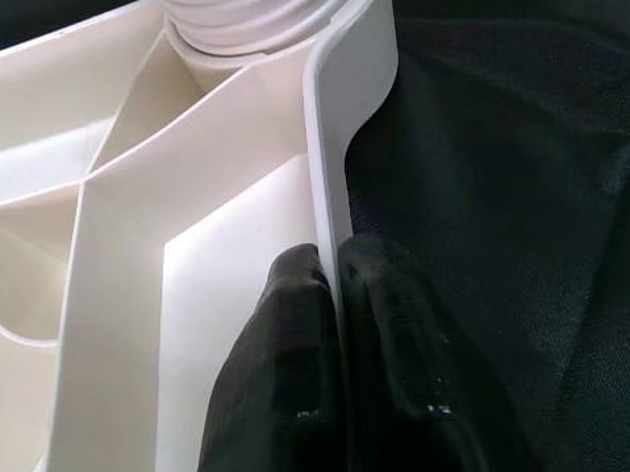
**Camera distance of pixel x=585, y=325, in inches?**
4.5

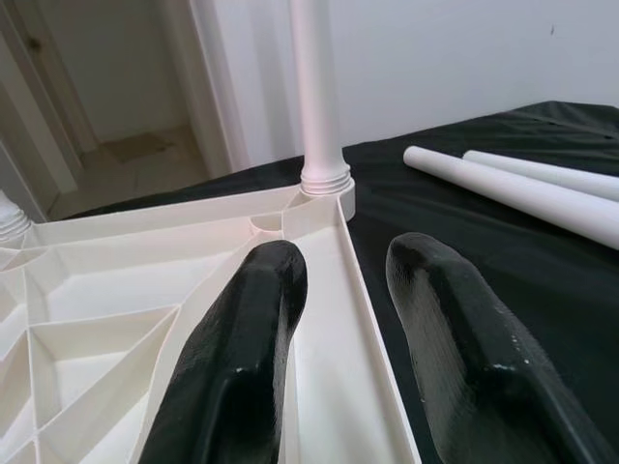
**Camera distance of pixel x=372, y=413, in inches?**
7.1

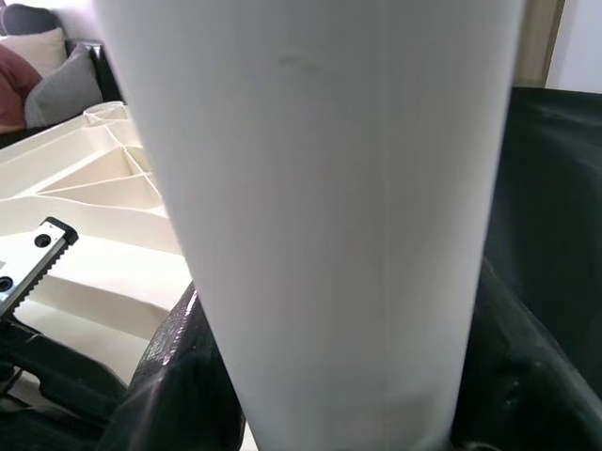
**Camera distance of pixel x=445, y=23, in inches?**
1.6

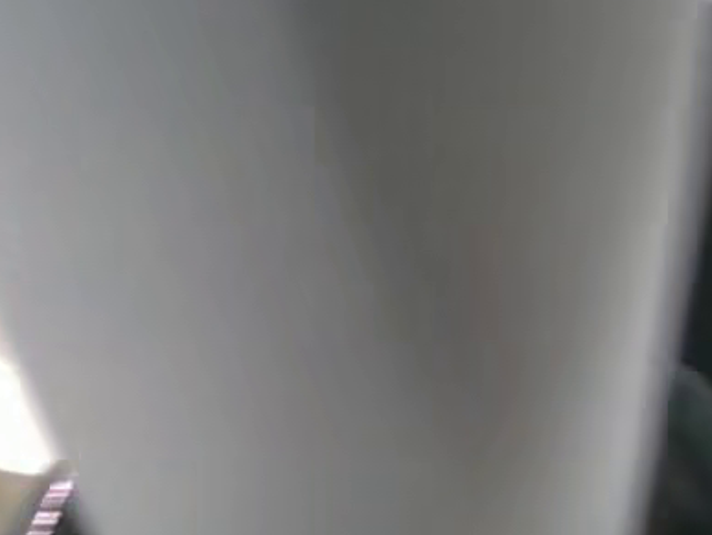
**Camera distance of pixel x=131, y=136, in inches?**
1.7

